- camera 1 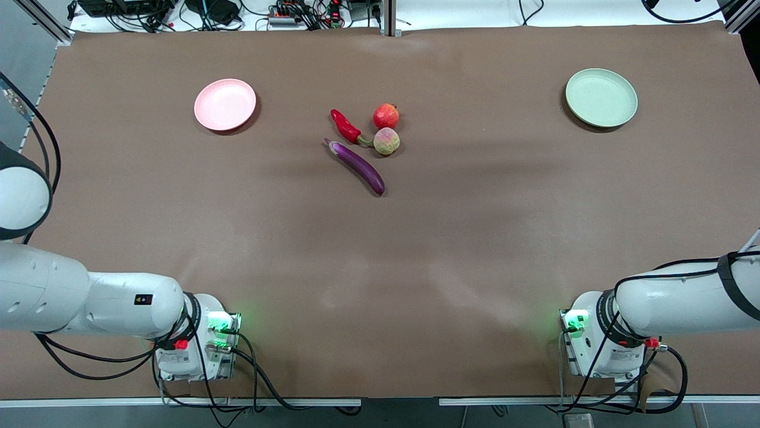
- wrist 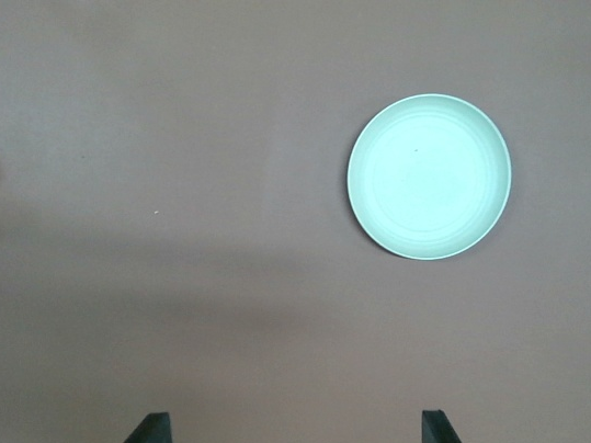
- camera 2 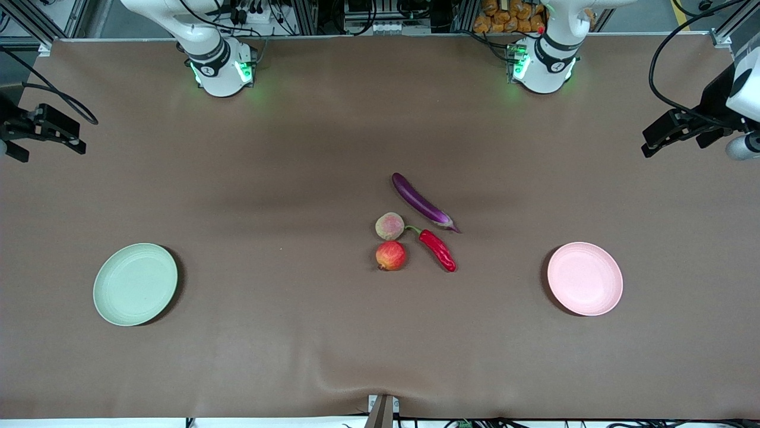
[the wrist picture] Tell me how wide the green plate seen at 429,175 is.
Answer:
Approximately 22.5 cm
